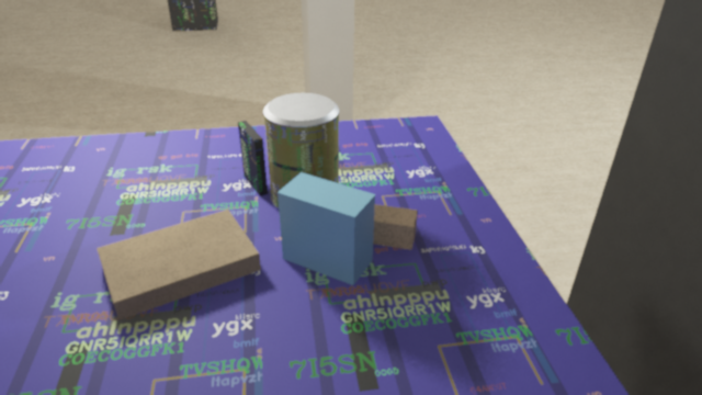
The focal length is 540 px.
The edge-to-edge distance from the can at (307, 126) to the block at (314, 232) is 3.1 centimeters.
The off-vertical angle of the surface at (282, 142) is 0 deg.
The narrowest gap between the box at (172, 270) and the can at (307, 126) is 5.1 centimeters.
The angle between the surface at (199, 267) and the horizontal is 1 deg.
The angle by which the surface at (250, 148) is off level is 90 deg.
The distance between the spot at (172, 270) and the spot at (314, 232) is 12.5 centimeters.
